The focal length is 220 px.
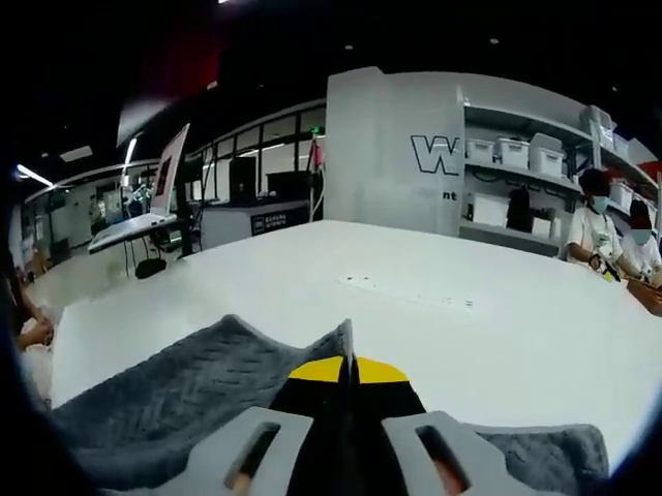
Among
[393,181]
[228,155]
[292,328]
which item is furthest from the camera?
[228,155]

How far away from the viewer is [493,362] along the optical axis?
0.19 metres

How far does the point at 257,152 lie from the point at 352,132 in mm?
2687

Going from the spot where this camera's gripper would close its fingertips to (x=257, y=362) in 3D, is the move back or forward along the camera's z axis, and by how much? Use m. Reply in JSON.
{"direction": "forward", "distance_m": 0.062}

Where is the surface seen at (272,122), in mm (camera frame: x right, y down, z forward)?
(-1459, -2769, 3667)

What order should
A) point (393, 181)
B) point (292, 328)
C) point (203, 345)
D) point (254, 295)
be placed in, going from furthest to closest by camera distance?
point (393, 181), point (254, 295), point (292, 328), point (203, 345)

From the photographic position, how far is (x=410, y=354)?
0.723 ft

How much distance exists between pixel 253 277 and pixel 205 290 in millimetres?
106

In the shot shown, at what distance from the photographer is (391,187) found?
3.395 ft

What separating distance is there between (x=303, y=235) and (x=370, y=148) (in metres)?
2.05

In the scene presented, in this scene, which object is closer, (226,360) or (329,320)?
(226,360)

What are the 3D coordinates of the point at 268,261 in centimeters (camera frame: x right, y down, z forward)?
(-18.1, 1.0, 50.3)

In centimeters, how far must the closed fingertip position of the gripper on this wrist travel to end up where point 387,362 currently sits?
10.7

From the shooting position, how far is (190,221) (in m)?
0.56

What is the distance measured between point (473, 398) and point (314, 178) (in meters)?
2.73

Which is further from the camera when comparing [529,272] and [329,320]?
[529,272]

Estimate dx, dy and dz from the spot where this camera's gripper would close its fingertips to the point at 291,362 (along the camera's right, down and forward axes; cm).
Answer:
(-6.4, 4.9, 6.9)

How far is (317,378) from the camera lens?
0.08 metres

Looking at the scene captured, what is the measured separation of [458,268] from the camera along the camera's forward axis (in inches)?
19.13

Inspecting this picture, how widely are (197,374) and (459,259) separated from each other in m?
0.62

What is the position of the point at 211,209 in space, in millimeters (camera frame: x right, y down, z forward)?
(-1608, -591, 2257)

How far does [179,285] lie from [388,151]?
101.68 inches

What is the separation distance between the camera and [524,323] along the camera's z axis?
0.25m

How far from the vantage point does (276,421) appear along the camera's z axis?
0.164 feet

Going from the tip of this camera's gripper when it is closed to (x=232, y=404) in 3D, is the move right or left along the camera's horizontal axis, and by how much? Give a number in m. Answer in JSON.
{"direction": "left", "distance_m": 0.106}

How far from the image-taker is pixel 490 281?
40.8cm

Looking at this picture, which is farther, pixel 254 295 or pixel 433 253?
pixel 433 253
